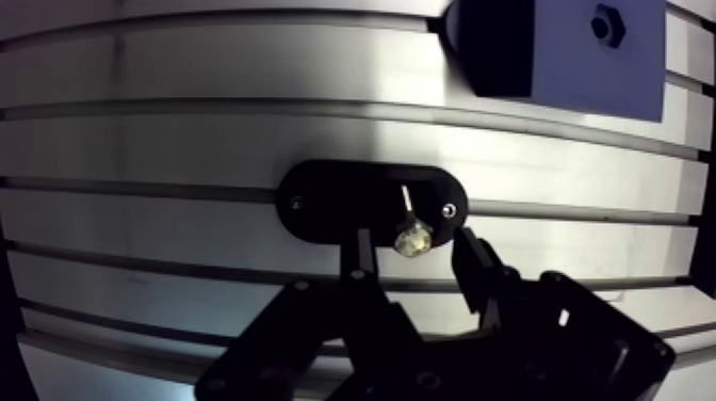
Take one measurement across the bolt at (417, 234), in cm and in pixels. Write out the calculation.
Physical span ≈ 1.7 cm
Edge pixels: (407, 256), (423, 223)
Apparent span = √((423 - 407)² + (256 - 223)²) = 37 px
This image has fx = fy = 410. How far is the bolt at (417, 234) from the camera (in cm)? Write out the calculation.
Distance from the camera = focal length · physical span / apparent span = 410 · 1.7 / 37 = 18.8 cm
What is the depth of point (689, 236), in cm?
23.0
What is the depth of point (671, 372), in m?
0.250
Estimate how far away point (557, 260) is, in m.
0.235
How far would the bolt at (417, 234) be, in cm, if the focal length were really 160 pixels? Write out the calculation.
Distance from the camera = focal length · physical span / apparent span = 160 · 1.7 / 37 = 7.4 cm
